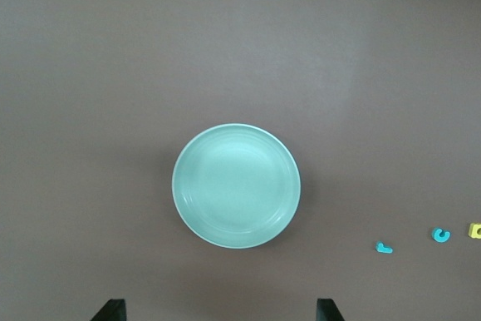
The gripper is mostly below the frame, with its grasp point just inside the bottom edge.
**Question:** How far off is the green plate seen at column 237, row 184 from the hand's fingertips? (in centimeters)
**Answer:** 35.7 cm

